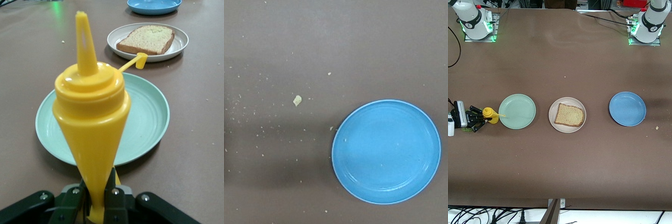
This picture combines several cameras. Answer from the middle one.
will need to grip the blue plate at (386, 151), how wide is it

~0.200 m

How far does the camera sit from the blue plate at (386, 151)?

~0.553 m

